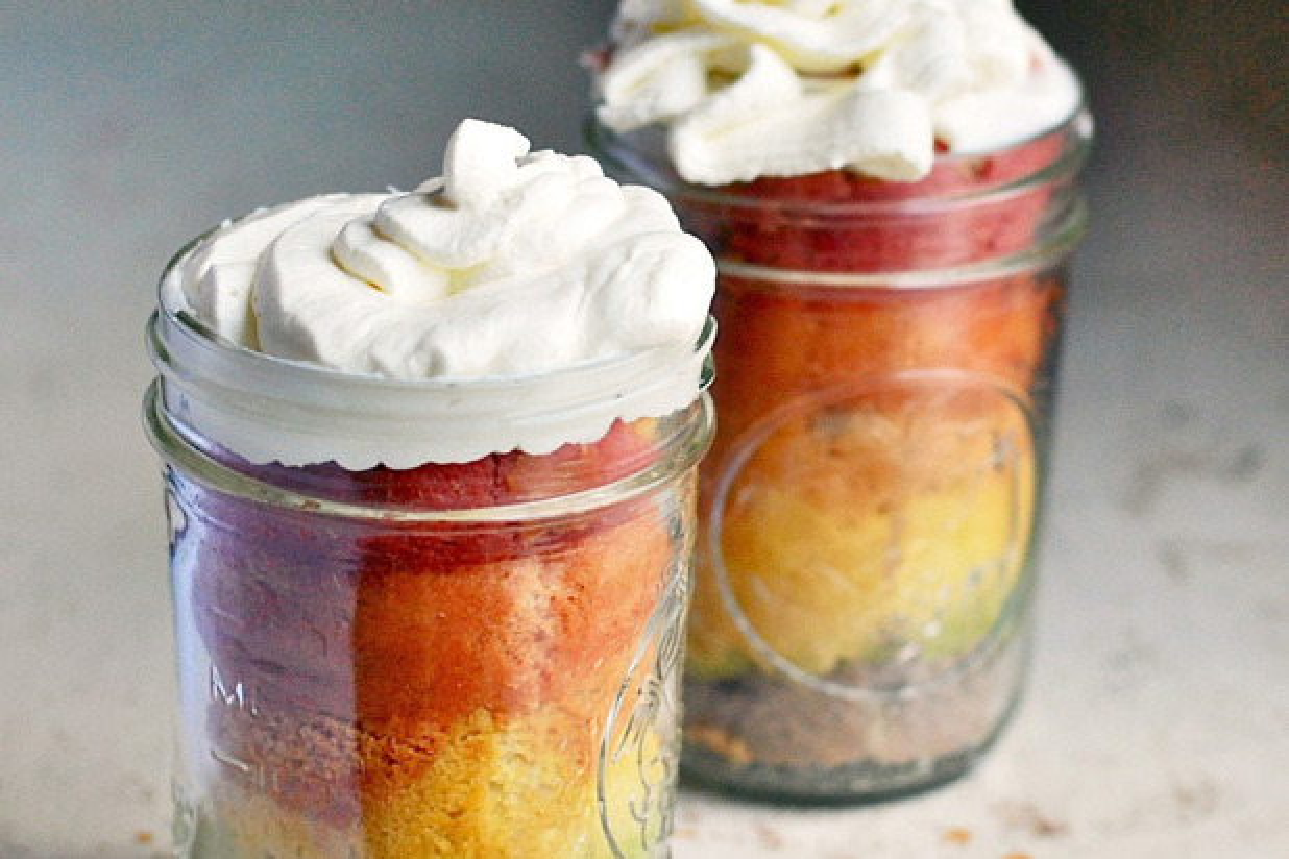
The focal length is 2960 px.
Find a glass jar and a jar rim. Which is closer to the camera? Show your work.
Glass jar: pixel (872, 461), depth ≈ 47.9 cm
Jar rim: pixel (401, 409), depth ≈ 36.5 cm
Comparison: 36.5 < 47.9
Answer: jar rim
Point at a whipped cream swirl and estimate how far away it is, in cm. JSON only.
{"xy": [436, 317], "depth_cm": 37.1}
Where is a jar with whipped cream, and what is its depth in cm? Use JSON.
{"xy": [432, 516], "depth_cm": 37.3}
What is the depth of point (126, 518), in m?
0.585
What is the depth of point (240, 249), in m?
0.387
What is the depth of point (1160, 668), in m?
0.554
